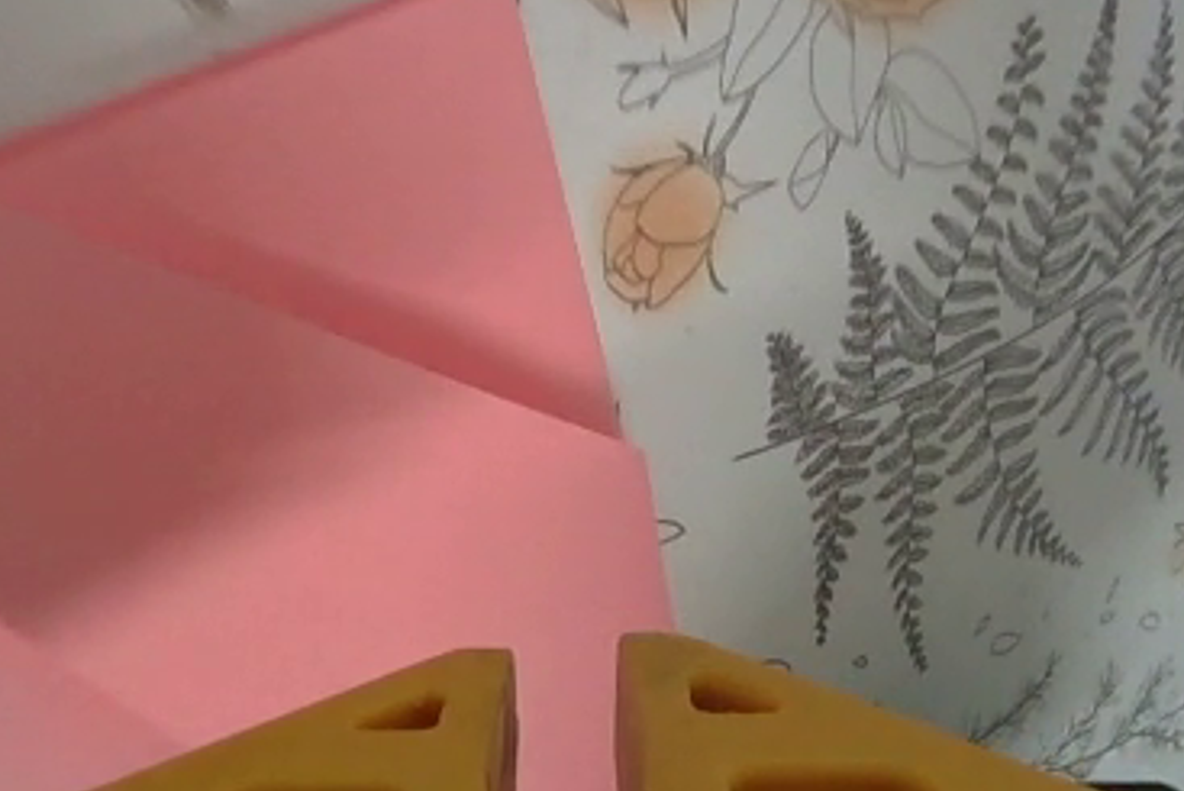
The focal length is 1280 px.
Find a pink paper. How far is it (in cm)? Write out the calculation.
Location: (243, 511)
Edge pixels: (98, 683), (325, 334)
Size in the image = sqrt((325 - 98)^2 + (683 - 334)^2) = 416 px
True size ≈ 3.7 cm
Depth = focal length * true size / size in the image = 1280 * 3.7 / 416 = 11.4 cm
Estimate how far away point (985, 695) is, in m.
0.210
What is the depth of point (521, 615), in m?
0.143
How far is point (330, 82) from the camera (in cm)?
11.8
